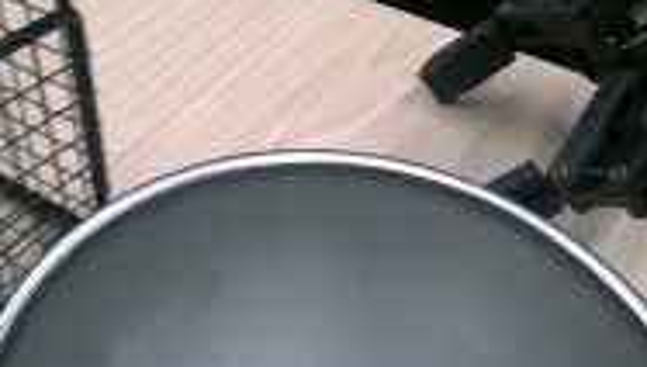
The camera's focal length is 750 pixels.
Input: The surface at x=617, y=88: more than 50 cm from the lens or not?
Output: no
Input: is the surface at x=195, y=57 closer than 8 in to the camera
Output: no
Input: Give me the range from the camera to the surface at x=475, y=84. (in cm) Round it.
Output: 37 cm
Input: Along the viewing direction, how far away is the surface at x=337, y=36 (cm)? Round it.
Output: 41 cm
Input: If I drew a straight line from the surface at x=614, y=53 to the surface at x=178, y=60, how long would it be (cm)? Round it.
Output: 21 cm
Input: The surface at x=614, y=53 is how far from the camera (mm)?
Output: 273 mm
